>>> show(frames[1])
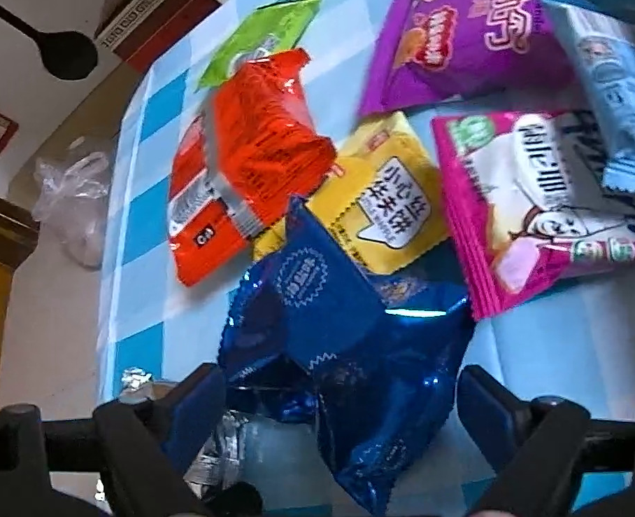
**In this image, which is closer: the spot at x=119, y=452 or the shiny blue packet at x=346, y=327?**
the spot at x=119, y=452

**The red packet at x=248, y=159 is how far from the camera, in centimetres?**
21.4 centimetres

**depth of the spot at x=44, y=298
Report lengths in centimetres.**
107.7 centimetres

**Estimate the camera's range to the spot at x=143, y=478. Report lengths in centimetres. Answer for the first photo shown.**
6.8 centimetres

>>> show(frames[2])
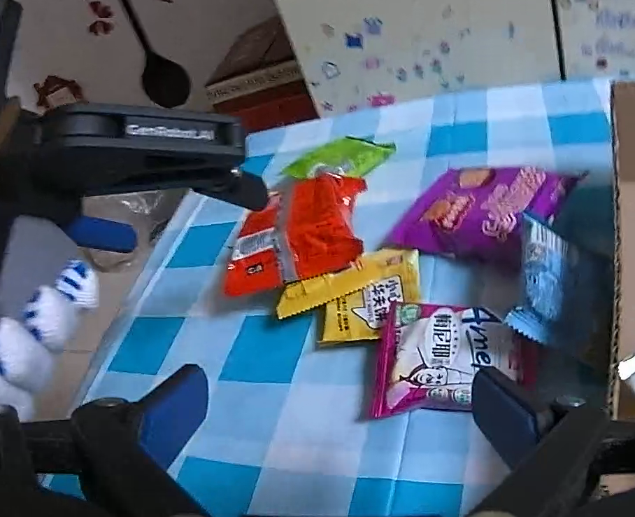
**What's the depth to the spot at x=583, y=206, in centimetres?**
33.2 centimetres

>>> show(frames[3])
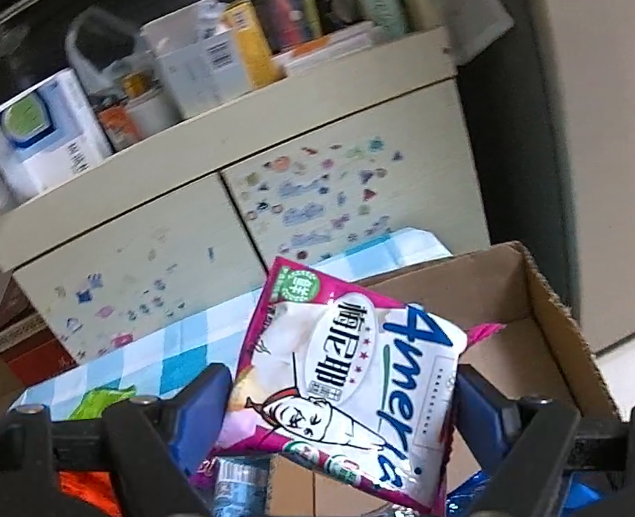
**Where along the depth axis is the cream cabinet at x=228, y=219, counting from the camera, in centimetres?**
54.2 centimetres

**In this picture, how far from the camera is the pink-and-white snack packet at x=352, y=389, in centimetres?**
12.5 centimetres

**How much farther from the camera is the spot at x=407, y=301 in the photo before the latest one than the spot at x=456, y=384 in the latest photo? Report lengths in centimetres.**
18.3 centimetres

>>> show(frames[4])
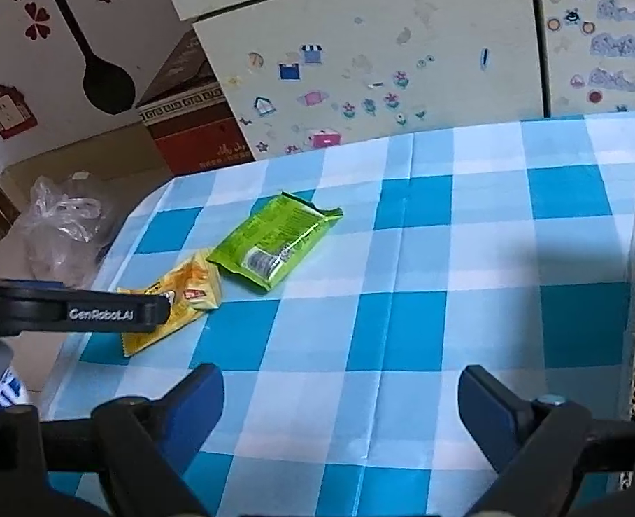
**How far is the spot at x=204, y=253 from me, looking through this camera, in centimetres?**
40.0 centimetres

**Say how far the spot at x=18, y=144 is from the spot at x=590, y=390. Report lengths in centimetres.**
133.8 centimetres

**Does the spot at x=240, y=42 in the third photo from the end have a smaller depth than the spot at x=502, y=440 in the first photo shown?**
no

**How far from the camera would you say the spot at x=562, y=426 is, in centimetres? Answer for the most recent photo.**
7.9 centimetres

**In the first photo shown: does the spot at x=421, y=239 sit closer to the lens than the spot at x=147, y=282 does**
yes

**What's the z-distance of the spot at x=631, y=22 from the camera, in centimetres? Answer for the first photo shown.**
14.6 centimetres

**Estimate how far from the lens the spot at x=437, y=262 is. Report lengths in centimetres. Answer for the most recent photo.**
32.5 centimetres

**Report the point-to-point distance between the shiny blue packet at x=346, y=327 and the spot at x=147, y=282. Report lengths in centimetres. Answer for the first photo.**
22.6 centimetres

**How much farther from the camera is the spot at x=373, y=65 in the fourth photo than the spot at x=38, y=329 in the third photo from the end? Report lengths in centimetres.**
22.6 centimetres

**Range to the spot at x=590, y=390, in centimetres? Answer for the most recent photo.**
23.3 centimetres

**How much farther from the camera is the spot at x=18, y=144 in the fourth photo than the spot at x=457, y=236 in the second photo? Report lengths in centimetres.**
83.3 centimetres

